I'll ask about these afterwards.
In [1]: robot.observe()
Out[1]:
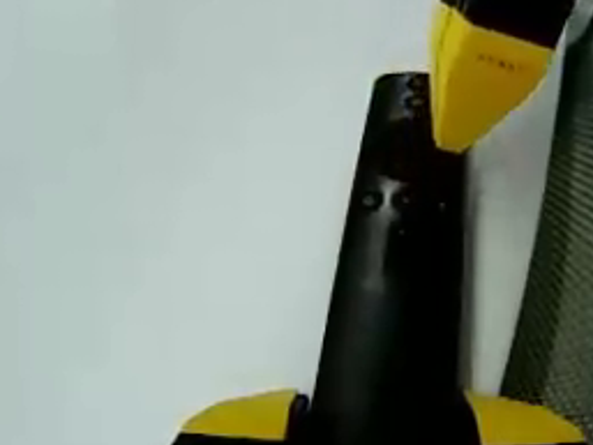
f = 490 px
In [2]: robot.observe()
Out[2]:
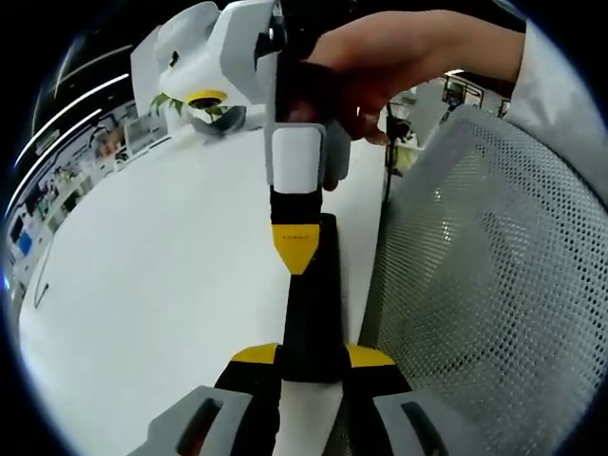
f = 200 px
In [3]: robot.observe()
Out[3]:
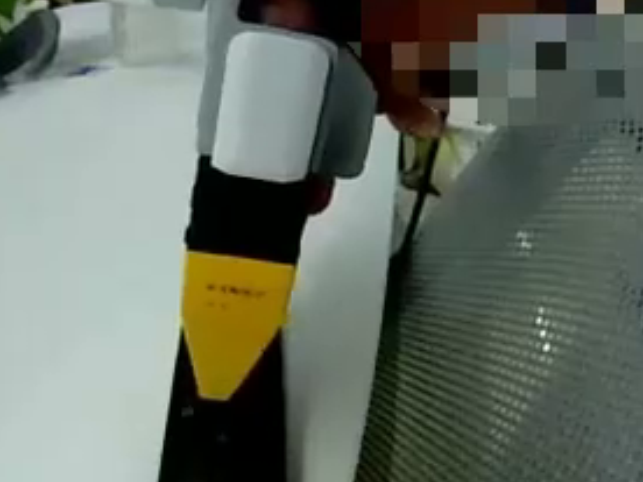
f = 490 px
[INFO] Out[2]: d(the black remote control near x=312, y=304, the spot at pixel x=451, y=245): 4 inches
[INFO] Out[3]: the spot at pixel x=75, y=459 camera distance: 5 inches
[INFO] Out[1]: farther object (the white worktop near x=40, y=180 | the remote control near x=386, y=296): the white worktop
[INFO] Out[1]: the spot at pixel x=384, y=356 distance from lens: 5 inches
